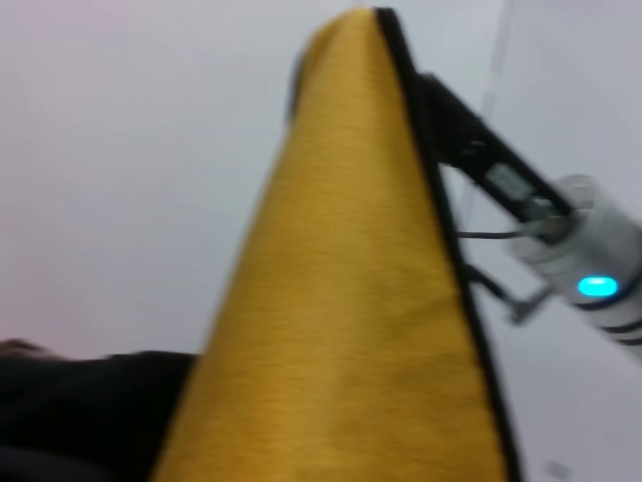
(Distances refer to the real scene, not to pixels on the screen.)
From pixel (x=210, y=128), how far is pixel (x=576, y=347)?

I get 0.590 metres.

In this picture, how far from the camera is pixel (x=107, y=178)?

0.603 metres from the camera.

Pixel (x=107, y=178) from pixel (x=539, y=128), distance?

I get 0.624 metres.

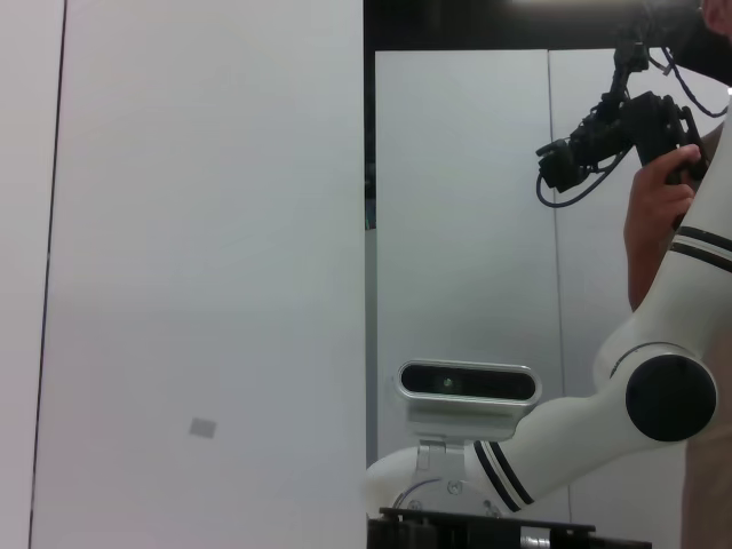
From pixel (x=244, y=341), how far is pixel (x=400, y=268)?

I get 0.650 metres.

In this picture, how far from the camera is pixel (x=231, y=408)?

0.853 metres from the camera.

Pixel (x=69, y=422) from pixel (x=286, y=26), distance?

I get 0.576 metres.

